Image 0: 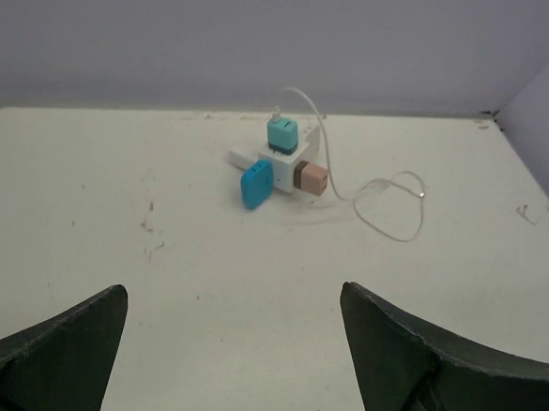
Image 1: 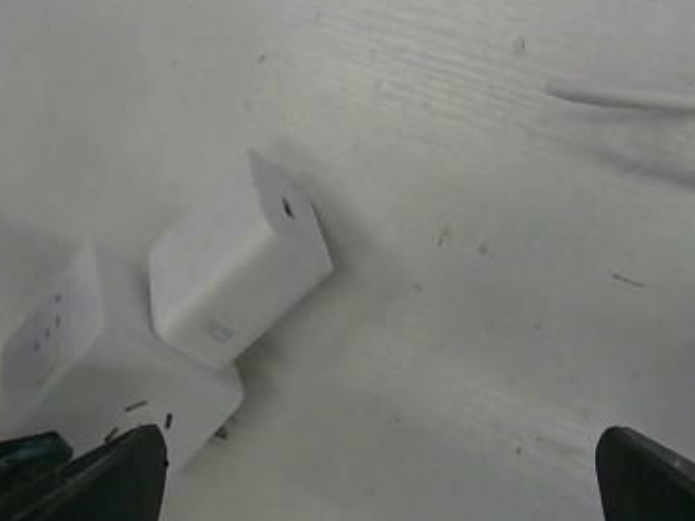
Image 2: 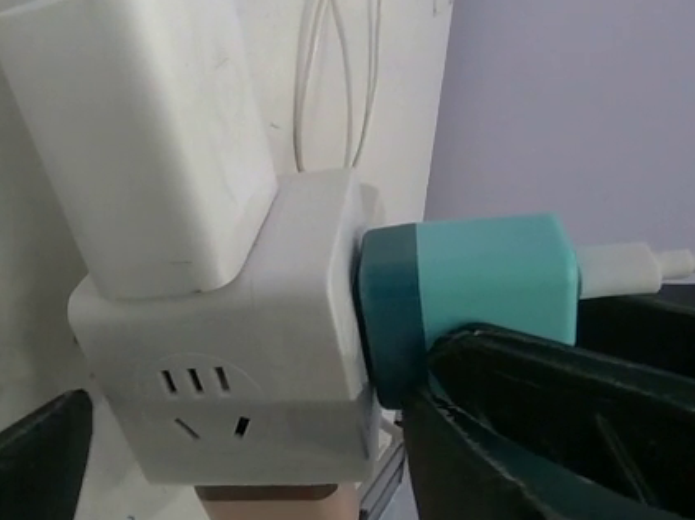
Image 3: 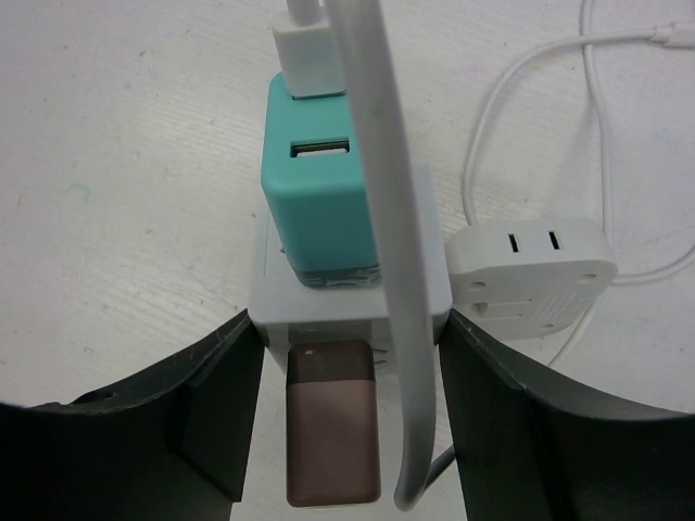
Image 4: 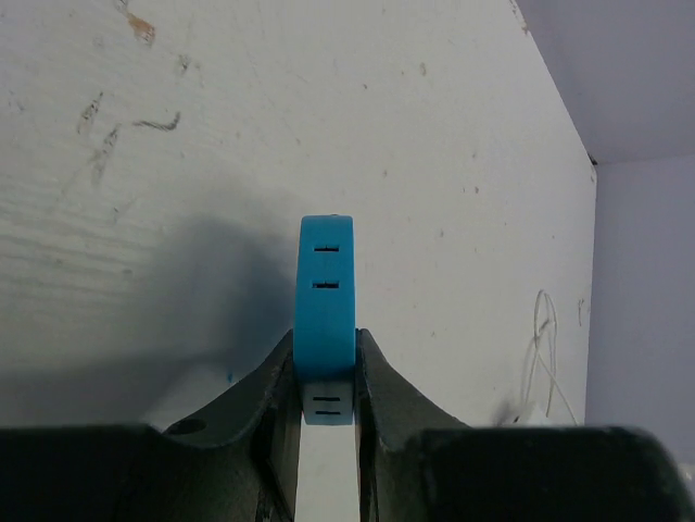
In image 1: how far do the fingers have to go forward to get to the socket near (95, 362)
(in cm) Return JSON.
{"result_cm": 7}
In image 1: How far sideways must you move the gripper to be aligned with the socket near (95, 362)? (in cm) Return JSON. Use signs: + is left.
{"left_cm": 9}
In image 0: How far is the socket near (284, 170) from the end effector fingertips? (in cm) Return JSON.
{"result_cm": 41}
